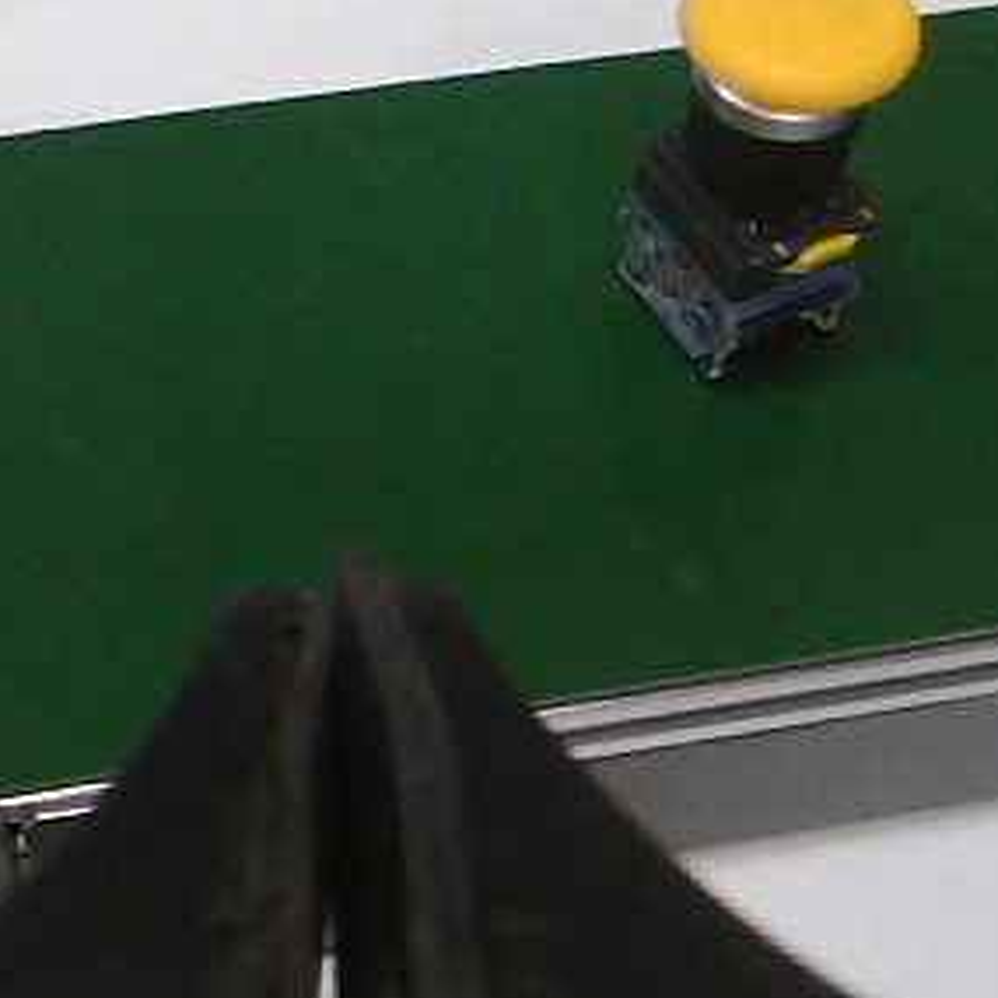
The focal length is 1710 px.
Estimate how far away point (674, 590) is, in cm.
29.6
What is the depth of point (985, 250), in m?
0.342
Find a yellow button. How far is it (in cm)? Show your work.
Position in the image: (807, 29)
Edge pixels: (684, 26), (919, 26)
Apparent span = 919 - 684 = 235 px
Real span ≈ 3.5 cm
Depth = focal length * real span / apparent span = 1710 * 3.5 / 235 = 25.5 cm
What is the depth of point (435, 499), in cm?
30.8
